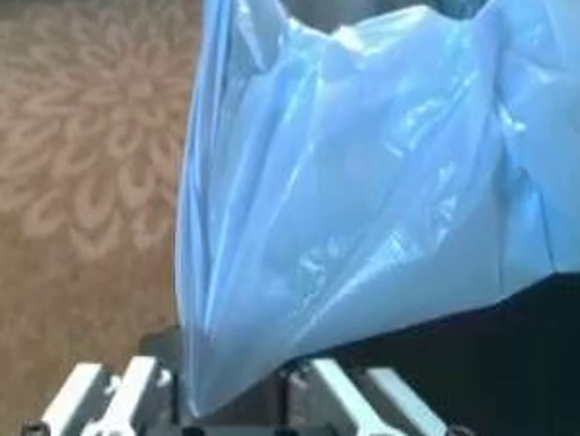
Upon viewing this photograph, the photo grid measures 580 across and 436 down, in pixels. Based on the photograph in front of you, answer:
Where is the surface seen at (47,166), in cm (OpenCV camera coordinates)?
(-23.2, -3.6, 58.3)

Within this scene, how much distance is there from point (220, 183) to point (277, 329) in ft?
0.152

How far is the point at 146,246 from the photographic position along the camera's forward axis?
0.539 meters

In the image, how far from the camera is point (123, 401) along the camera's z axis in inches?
5.89

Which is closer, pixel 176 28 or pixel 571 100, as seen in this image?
pixel 571 100

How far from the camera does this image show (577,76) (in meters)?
0.190

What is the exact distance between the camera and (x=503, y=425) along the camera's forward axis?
0.225 m

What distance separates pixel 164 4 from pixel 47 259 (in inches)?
16.69

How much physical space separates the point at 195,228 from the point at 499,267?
9.5 centimetres

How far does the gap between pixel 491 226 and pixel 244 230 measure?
7.4 cm

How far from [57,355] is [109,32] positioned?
418 millimetres

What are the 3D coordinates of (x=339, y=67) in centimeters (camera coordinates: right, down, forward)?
(1.5, -3.6, 20.2)

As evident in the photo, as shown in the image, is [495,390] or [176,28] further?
[176,28]

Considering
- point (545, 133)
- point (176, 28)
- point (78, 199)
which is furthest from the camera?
point (176, 28)

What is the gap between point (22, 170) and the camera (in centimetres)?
57.4

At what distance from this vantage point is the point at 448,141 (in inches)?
7.69

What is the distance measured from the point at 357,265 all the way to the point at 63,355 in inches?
12.54

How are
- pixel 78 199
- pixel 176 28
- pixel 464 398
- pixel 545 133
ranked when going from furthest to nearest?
1. pixel 176 28
2. pixel 78 199
3. pixel 464 398
4. pixel 545 133

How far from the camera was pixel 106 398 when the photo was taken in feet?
0.505

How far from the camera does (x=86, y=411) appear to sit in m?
0.146

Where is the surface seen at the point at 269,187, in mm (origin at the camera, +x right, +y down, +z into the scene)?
(-7, -7, 205)

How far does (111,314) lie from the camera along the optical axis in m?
0.483

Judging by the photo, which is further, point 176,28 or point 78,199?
point 176,28
